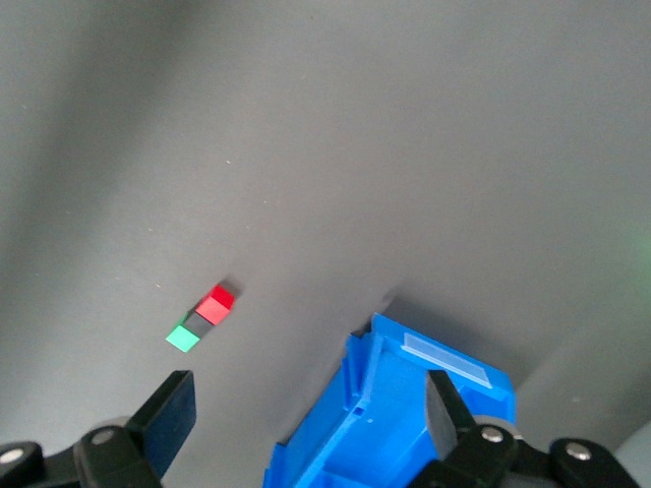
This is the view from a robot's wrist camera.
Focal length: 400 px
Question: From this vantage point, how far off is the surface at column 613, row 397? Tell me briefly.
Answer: Approximately 71.2 cm.

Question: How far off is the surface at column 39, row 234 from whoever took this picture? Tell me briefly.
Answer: 53.6 cm or so.

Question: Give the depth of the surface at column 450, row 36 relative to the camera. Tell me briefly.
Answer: The surface at column 450, row 36 sits about 46.3 cm away.

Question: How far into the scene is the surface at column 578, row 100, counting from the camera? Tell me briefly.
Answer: 50.0 cm.

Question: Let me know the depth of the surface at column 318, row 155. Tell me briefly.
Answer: I'd estimate 51.2 cm.

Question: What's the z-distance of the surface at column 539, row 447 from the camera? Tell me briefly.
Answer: 75.9 cm or so.

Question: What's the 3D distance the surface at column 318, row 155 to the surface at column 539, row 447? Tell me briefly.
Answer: They're about 70.9 cm apart.

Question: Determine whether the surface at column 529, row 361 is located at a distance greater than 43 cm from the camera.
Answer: yep

